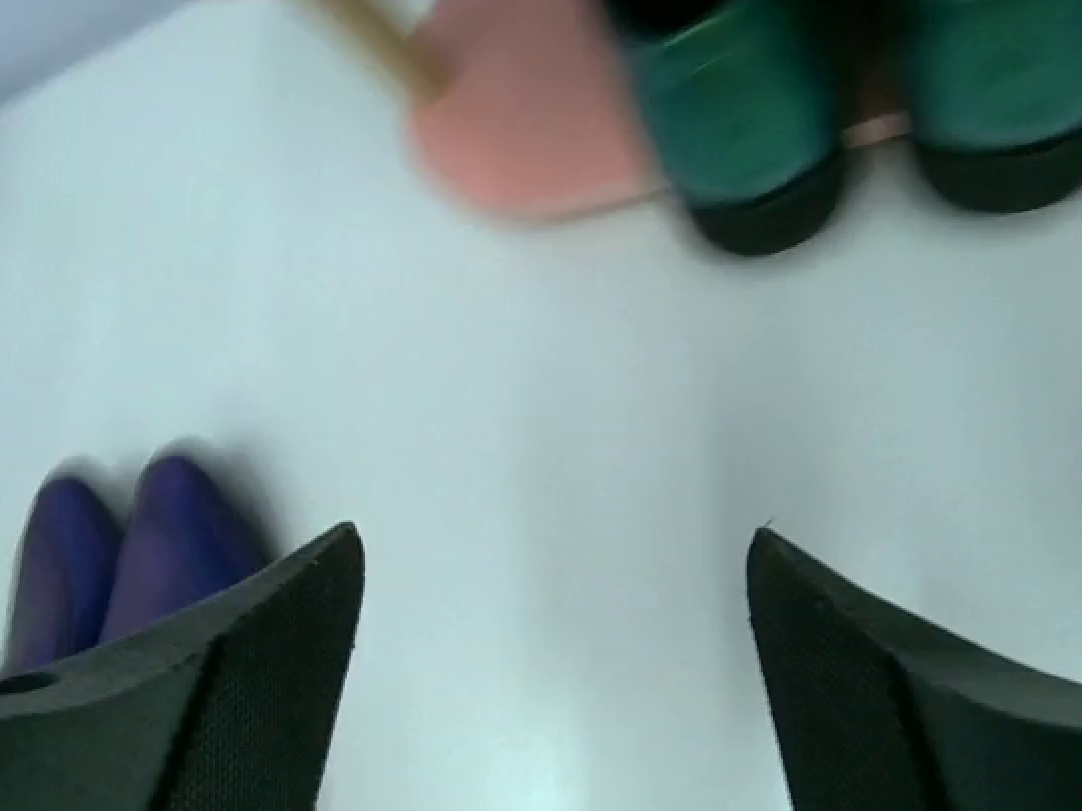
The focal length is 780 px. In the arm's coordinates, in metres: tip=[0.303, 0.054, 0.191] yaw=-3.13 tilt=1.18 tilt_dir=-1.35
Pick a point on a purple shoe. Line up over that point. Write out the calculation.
Purple shoe: pixel (190, 546)
Where the gripper would land: (771, 596)
Offset right in the image ≈ -0.278 m
Offset up in the image ≈ 0.029 m
Image right, in the arm's axes = (cos(yaw), sin(yaw)) = (cos(-3.13), sin(-3.13)) = (-1.000, -0.012)
Image up, in the arm's axes = (-sin(yaw), cos(yaw)) = (0.012, -1.000)
Move = offset right × image right + offset up × image up = -0.278 × (-1.000, -0.012) + 0.029 × (0.012, -1.000) = (0.278, -0.026) m
Goal = tip + move = (0.303, 0.054) + (0.278, -0.026) = (0.581, 0.028) m
Distance to move = √(0.278² + (-0.026)²) = 0.279 m
Lined up before the move (within 0.02 m)? 0.279 ≥ 0.02, so no
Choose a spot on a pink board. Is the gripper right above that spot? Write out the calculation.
Pink board: pixel (531, 134)
Where the gripper would land: (771, 596)
Offset right in the image ≈ -0.093 m
Offset up in the image ≈ 0.217 m
Image right, in the arm's axes = (cos(yaw), sin(yaw)) = (cos(-3.13), sin(-3.13)) = (-1.000, -0.012)
Image up, in the arm's axes = (-sin(yaw), cos(yaw)) = (0.012, -1.000)
Move = offset right × image right + offset up × image up = -0.093 × (-1.000, -0.012) + 0.217 × (0.012, -1.000) = (0.096, -0.216) m
Goal = tip + move = (0.303, 0.054) + (0.096, -0.216) = (0.399, -0.162) m
Distance to move = √(0.096² + (-0.216)²) = 0.236 m
Lined up (within 0.02 m)? 0.236 ≥ 0.02, so no
